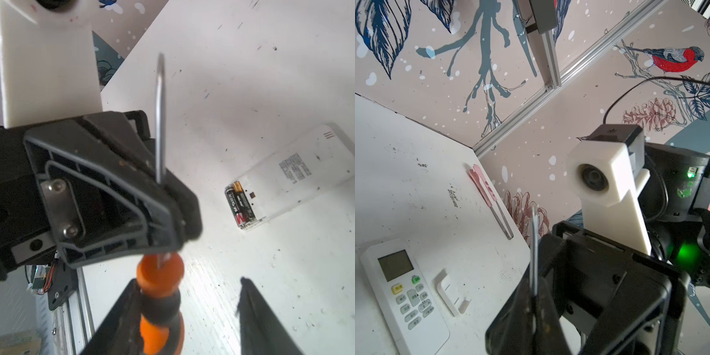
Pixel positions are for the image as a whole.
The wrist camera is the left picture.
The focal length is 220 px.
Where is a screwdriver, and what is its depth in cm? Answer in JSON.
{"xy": [159, 275], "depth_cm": 8.8}
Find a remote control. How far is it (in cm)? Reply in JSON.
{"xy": [296, 175], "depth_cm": 21.7}
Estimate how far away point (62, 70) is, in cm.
11.1
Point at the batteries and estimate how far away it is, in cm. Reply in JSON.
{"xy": [240, 204], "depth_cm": 24.4}
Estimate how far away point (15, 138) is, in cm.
9.5
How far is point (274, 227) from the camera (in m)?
0.230
